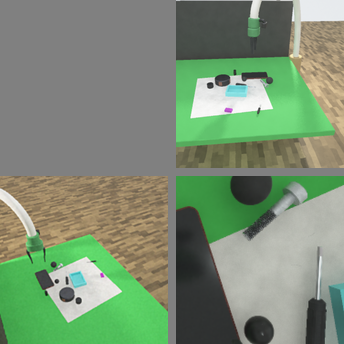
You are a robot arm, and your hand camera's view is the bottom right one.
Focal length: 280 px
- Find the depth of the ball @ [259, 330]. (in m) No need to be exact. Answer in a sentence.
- Seen from the camera, the ball @ [259, 330] lies at a depth of 0.28 m.
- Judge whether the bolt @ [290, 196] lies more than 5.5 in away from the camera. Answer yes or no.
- yes
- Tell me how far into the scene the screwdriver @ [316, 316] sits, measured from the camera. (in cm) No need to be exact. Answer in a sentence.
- Relative to the camera, the screwdriver @ [316, 316] sits at a depth of 31 cm.
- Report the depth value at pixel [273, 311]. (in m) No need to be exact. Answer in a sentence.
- Pixel [273, 311] sits 0.31 m from the camera.
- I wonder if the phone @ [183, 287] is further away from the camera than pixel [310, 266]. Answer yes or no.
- no
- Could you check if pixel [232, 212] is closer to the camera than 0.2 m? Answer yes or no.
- no
